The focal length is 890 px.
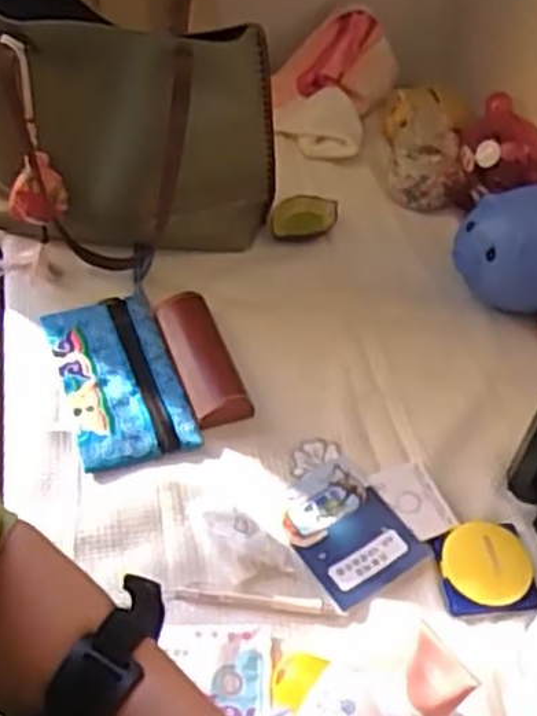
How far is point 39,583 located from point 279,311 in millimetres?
592

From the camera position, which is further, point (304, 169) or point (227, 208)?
point (304, 169)

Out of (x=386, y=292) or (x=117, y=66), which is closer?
(x=117, y=66)

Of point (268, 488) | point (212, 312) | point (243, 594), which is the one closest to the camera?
point (243, 594)

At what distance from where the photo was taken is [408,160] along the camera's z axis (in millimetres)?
1077

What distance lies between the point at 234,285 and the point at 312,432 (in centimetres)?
21.1

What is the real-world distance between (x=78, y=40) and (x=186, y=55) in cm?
10.1

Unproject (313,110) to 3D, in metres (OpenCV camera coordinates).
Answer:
(0.059, -0.323, 1.167)

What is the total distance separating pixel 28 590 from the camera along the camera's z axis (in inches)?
17.14

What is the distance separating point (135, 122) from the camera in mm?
880

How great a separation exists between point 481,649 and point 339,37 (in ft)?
2.674

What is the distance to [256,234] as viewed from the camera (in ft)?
3.459

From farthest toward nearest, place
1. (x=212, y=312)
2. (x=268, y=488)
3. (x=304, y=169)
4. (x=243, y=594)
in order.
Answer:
(x=304, y=169)
(x=212, y=312)
(x=268, y=488)
(x=243, y=594)

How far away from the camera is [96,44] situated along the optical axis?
811 millimetres

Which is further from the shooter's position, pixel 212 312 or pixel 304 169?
pixel 304 169

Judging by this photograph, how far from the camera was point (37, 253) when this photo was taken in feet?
3.214

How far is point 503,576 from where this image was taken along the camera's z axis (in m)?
0.783

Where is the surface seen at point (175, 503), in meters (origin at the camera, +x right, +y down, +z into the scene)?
(-0.086, 0.134, 0.821)

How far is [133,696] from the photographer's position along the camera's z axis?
40.5cm

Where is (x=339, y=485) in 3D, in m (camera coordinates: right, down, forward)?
(0.067, 0.120, 0.845)

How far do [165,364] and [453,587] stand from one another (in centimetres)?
35.4

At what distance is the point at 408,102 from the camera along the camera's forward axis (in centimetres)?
112.5

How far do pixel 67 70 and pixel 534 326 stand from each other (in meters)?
0.556
